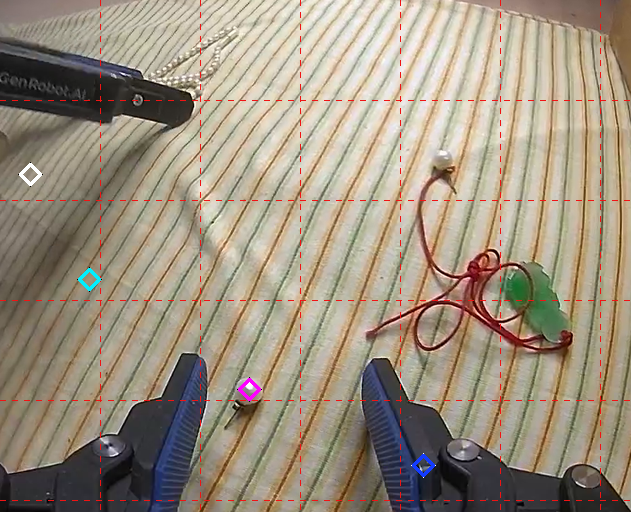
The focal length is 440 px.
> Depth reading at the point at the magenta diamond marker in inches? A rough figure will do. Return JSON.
{"answer_in": 5}
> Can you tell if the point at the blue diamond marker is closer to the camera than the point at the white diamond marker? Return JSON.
{"answer": true}
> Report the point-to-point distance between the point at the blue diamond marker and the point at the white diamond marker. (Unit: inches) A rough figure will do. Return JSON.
{"answer_in": 9}
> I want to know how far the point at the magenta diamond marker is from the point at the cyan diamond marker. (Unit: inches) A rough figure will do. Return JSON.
{"answer_in": 3}
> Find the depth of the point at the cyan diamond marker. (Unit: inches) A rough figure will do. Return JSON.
{"answer_in": 6}
